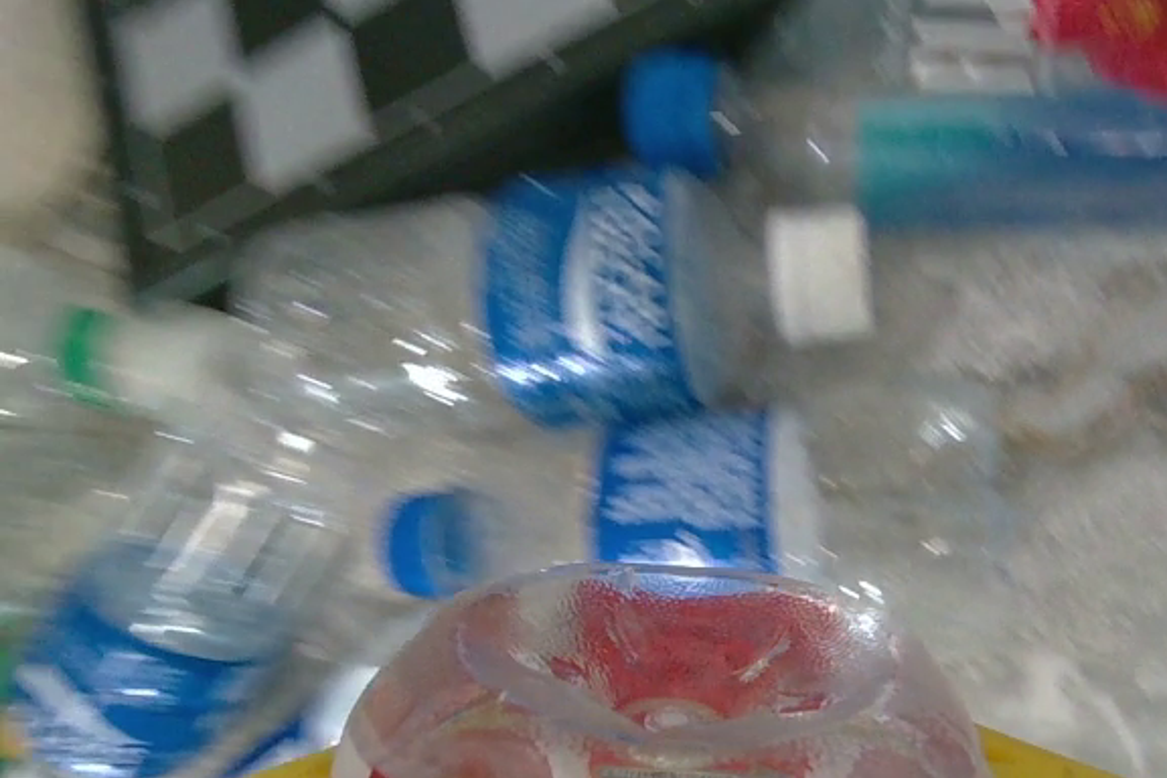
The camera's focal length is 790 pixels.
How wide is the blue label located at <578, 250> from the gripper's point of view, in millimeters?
44
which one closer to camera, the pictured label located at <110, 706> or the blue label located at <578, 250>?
blue label
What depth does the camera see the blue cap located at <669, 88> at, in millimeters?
196
